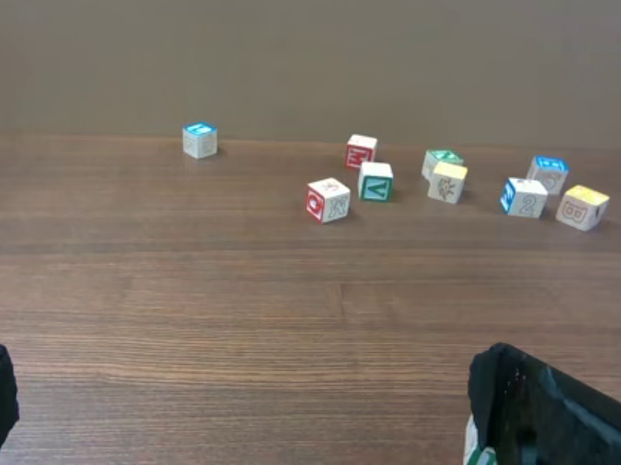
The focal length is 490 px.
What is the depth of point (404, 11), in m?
0.550
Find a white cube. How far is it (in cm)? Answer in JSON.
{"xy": [329, 194], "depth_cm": 44.9}
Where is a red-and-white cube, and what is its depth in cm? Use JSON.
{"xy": [362, 145], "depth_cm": 54.6}
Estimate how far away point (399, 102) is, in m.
0.604
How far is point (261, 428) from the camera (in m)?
0.272
